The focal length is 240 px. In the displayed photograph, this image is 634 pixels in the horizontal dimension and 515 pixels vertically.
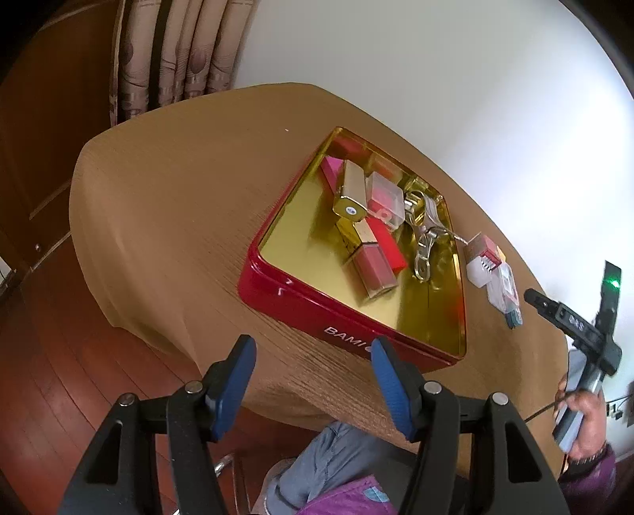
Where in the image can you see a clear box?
[384, 194]

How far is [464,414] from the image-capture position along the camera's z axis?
0.209ft

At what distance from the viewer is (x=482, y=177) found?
49.2cm

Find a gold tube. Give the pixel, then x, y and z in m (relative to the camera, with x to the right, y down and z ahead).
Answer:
(351,190), at (0.042, -0.089, 0.258)

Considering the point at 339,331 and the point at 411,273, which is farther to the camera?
the point at 411,273

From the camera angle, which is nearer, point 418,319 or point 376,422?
point 376,422

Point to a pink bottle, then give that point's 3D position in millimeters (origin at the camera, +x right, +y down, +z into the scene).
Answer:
(373, 269), at (61, -1, 244)

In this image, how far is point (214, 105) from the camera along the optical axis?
0.329m

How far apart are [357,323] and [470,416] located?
108 millimetres

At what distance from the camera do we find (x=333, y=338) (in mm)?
195

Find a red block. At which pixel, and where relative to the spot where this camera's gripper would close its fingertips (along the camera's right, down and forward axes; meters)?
(386, 242), offset (0.087, -0.068, 0.147)

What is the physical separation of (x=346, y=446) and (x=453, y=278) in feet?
0.895

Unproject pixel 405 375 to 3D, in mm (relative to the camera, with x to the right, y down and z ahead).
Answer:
(35, 40, 83)

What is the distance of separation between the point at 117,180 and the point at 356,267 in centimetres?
30.6

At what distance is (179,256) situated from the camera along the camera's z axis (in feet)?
0.646

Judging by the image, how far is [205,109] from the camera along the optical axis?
12.45 inches

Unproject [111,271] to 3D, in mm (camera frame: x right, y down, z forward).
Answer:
(-308, 2, 275)

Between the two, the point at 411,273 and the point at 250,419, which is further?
the point at 250,419

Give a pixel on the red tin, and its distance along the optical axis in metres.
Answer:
(301, 305), 0.169 metres

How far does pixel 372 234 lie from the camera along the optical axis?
0.265m

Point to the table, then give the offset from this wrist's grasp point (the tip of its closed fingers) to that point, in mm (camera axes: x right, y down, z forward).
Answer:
[167,190], offset (-161, -123, 91)

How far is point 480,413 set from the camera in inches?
2.45

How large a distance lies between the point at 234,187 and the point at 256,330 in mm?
165
